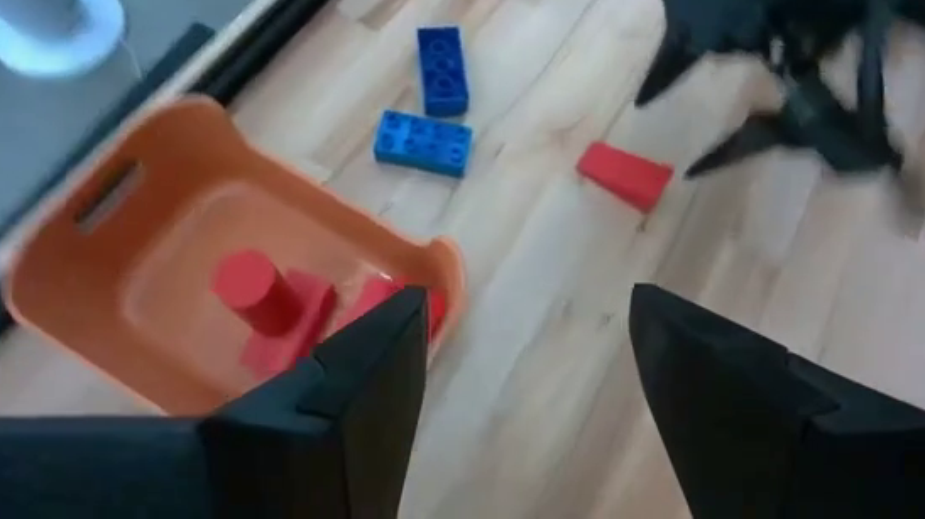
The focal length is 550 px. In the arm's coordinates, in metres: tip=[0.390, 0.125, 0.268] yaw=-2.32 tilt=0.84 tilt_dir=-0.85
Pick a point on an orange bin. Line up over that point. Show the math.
Orange bin: at (153, 249)
Spot straight below the gripper: (451, 443)
Offset right in the picture ≈ -0.192 m
Offset up in the picture ≈ 0.110 m
Picture right, in the arm's axes = (cos(yaw), sin(yaw)) = (cos(-2.32), sin(-2.32)) = (-0.681, -0.732)
Picture up, in the arm's axes = (-sin(yaw), cos(yaw)) = (0.732, -0.681)
Move = offset right × picture right + offset up × picture up = -0.192 × (-0.681, -0.732) + 0.110 × (0.732, -0.681) = (0.211, 0.066) m
Goal = tip + move = (0.390, 0.125) + (0.211, 0.066) = (0.601, 0.191) m
Distance to move = √(0.211² + 0.066²) = 0.221 m
Lined up before the move (within 0.02 m)? 0.221 ≥ 0.02, so no
